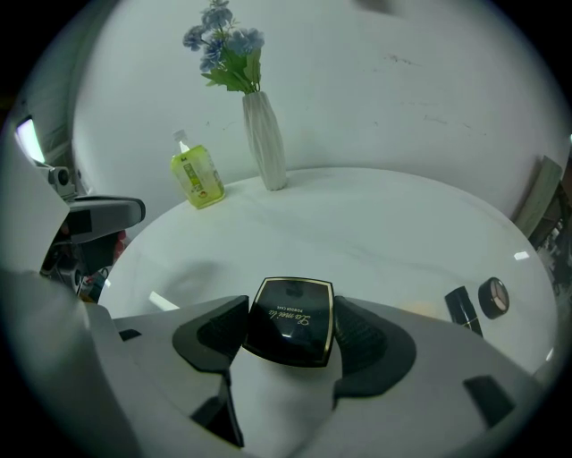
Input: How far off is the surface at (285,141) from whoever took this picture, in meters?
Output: 0.364 m.
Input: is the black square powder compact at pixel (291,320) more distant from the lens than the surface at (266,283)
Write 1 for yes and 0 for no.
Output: 0
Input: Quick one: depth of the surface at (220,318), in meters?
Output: 0.060 m.
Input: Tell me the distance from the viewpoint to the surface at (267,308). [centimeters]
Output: 9.5 cm.
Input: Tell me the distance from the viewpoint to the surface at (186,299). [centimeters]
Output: 14.8 cm.
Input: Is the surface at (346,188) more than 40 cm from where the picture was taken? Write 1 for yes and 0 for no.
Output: 0
